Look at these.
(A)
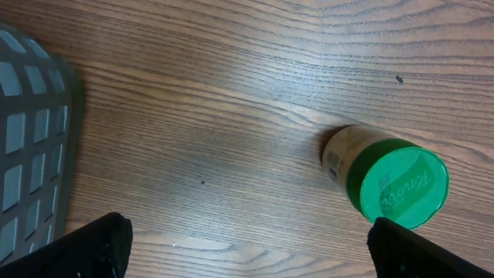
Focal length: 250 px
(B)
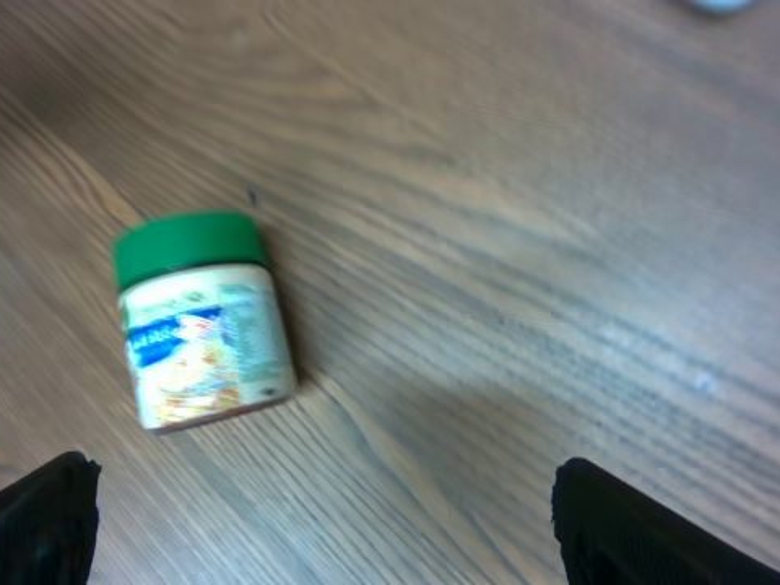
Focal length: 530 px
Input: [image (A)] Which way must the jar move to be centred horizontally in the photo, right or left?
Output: left
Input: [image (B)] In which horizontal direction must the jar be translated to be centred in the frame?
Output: right
